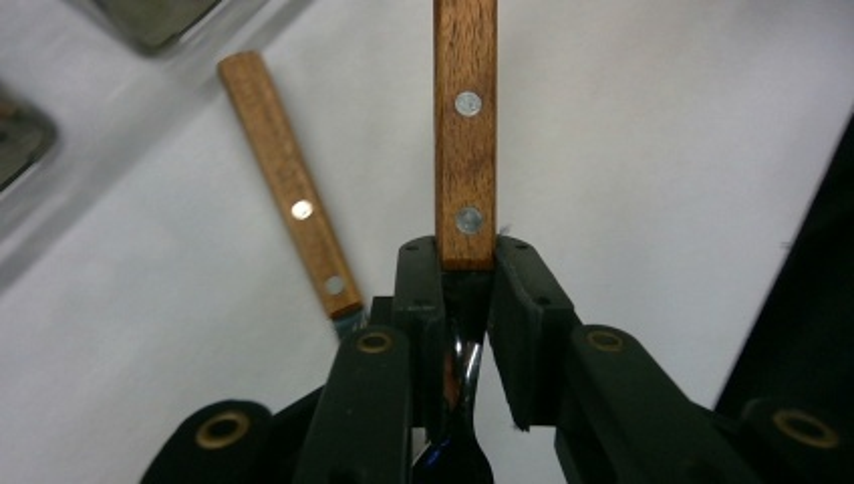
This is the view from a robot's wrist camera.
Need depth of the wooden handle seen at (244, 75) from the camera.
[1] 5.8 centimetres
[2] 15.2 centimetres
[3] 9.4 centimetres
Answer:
2
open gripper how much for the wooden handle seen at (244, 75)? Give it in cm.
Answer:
1.3 centimetres.
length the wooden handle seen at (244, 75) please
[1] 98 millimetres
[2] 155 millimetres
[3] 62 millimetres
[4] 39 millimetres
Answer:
1
